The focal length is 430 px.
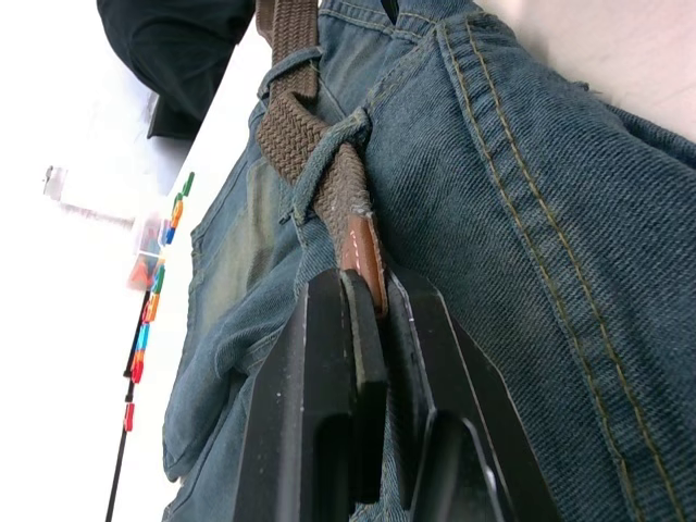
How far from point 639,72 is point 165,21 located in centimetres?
89.9

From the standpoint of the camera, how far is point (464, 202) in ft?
0.346

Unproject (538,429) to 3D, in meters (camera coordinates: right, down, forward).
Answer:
(0.037, 0.033, 0.083)

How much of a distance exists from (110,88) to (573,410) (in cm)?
105.9

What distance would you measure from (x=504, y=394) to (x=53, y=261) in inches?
32.09

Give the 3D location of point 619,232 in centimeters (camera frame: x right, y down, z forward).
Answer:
(5.3, -0.6, 8.2)

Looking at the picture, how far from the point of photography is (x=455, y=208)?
0.107m

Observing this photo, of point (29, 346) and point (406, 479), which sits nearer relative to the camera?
point (406, 479)

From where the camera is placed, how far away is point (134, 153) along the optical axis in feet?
2.819

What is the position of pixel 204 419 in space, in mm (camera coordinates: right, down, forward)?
(-85, 95, 256)

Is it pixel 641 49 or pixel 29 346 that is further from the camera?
pixel 29 346

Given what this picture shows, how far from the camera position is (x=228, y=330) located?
0.748 ft

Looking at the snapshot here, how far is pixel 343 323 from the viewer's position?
0.224 ft

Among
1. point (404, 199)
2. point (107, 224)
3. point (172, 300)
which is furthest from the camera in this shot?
point (107, 224)

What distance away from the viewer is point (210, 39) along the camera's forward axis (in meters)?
0.811

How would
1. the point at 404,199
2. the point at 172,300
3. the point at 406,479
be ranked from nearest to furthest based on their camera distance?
the point at 406,479, the point at 404,199, the point at 172,300

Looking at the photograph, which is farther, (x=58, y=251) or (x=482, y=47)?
(x=58, y=251)

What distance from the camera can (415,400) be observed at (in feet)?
0.202

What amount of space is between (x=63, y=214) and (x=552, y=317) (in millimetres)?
861

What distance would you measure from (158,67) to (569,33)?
0.882 meters

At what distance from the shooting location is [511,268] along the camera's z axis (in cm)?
9.4

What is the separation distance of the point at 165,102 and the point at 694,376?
3.282ft

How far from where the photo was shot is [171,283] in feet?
1.950
